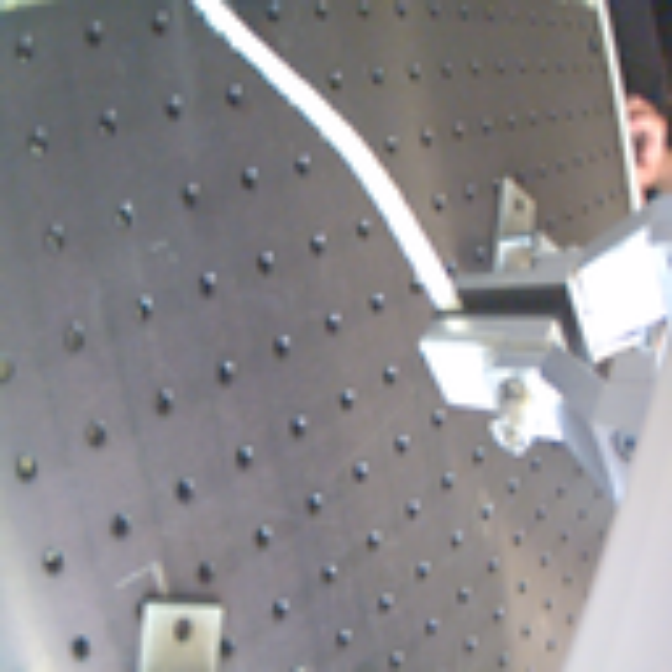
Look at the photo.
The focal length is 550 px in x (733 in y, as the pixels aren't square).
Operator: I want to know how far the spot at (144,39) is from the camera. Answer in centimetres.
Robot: roughly 18.2 centimetres
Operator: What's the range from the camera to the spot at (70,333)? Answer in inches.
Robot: roughly 6.6 inches
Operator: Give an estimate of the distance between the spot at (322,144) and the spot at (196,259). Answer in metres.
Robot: roughly 0.069 metres
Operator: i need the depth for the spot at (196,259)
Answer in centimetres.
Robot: roughly 19.4 centimetres
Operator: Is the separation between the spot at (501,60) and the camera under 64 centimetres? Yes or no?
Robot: yes
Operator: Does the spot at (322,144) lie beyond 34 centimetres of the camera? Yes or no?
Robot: no
